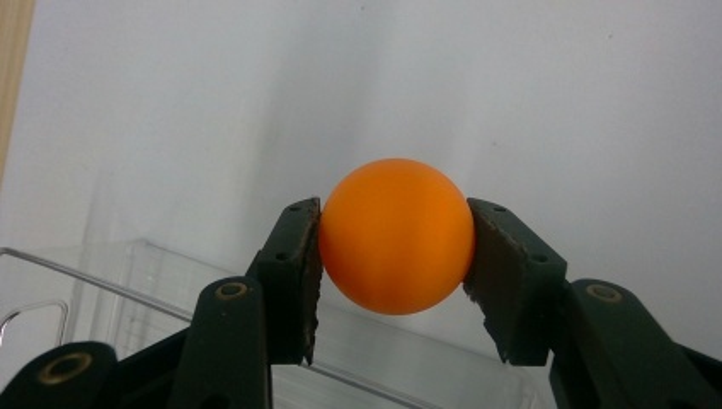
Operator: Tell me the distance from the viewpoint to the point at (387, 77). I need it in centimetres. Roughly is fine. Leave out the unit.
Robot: 20
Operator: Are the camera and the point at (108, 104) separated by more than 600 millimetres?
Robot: no
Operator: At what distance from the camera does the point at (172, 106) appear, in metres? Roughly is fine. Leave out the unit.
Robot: 0.23
